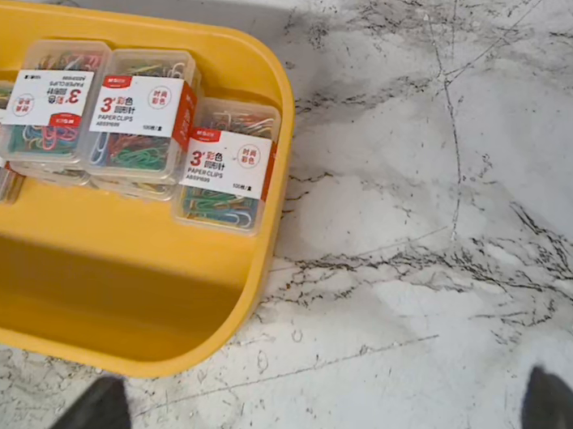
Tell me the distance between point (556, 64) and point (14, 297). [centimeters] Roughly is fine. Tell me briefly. Around 35 cm, point to point.
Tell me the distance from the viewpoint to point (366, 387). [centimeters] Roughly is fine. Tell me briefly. About 30 cm from the camera.
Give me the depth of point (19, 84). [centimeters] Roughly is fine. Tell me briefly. That's 32 cm.
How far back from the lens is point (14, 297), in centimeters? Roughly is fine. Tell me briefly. About 35 cm from the camera.
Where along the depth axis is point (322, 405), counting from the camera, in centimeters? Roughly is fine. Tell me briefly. 31 cm from the camera.
